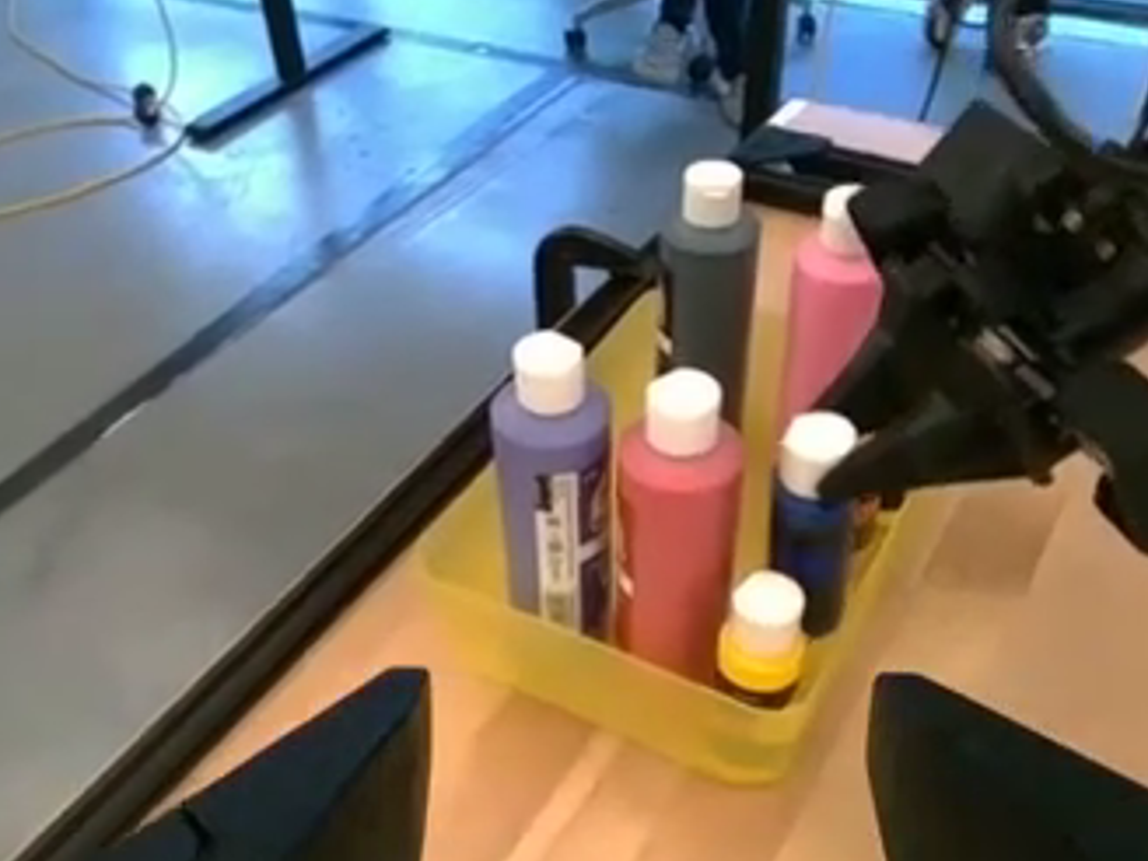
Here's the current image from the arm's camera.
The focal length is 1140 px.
the tall purple bottle located at 551,407 aperture needed (inches) = 1.7
